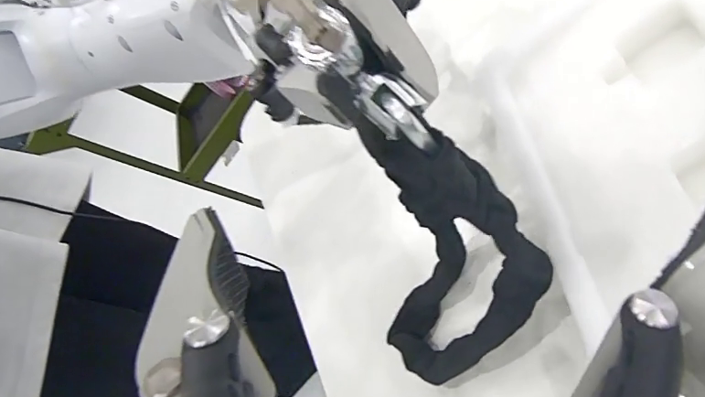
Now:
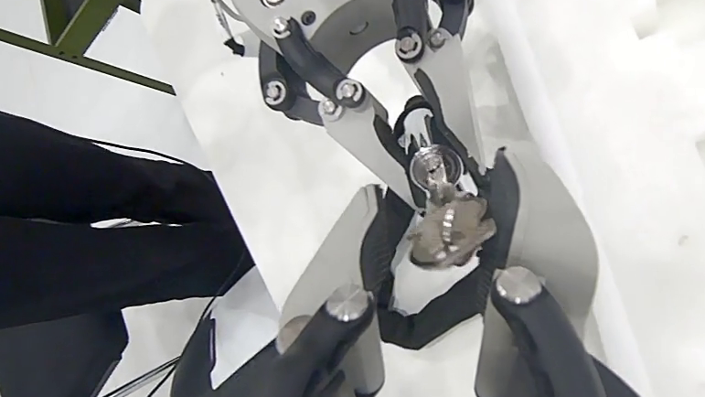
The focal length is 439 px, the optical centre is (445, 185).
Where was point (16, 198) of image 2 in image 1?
[129, 289]
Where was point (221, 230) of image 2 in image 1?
[292, 330]
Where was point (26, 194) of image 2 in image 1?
[138, 287]
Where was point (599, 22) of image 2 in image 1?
[574, 78]
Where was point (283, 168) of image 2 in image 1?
[334, 246]
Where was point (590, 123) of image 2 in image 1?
[573, 162]
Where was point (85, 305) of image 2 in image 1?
hidden
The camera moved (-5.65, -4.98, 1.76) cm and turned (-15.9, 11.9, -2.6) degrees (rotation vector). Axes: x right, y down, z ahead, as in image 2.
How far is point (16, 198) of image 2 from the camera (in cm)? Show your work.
In image 1: (129, 289)
Lens distortion: too large to triangulate
Estimated depth ≈ 52.2 cm
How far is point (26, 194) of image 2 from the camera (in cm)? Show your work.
In image 1: (138, 287)
Lens distortion: too large to triangulate
Estimated depth ≈ 53.2 cm
